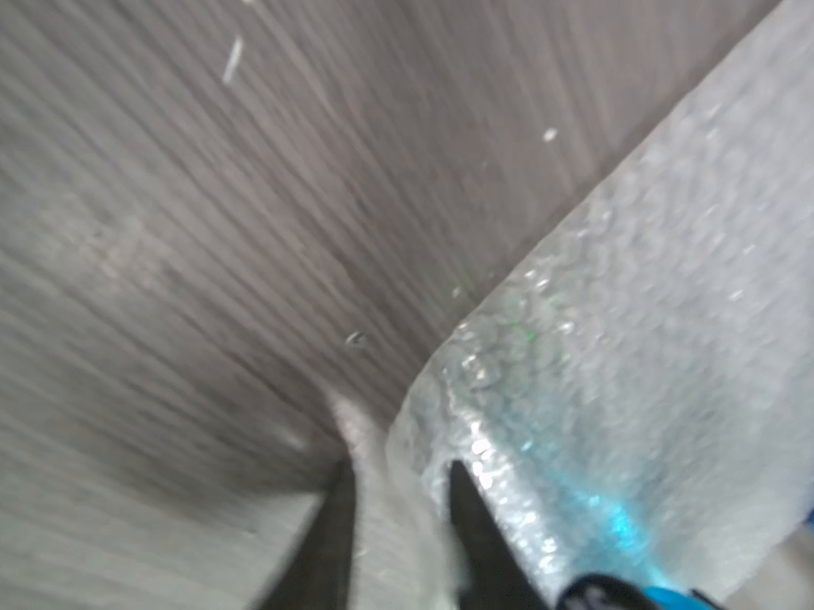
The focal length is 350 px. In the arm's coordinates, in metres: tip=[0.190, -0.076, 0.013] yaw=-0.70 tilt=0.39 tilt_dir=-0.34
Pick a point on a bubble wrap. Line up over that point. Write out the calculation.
Bubble wrap: pixel (656, 393)
Spot straight below the gripper: (393, 477)
Gap right in the image ~ 0.097 m
Gap up in the image ~ 0.003 m
Image right, in the arm's axes = (cos(yaw), sin(yaw)) = (cos(-0.70), sin(-0.70)) = (0.765, -0.644)
Image up, in the arm's axes = (-sin(yaw), cos(yaw)) = (0.644, 0.765)
Move = gap right * image right + gap up * image up = 0.097 * (0.765, -0.644) + 0.003 * (0.644, 0.765) = (0.076, -0.060) m
New position = tip + move = (0.190, -0.076) + (0.076, -0.060) = (0.266, -0.136) m
Distance to move = sqrt(0.076**2 + (-0.060)**2) = 0.097 m
Already lined up (within 0.02 m)? 0.097 >= 0.02, so no
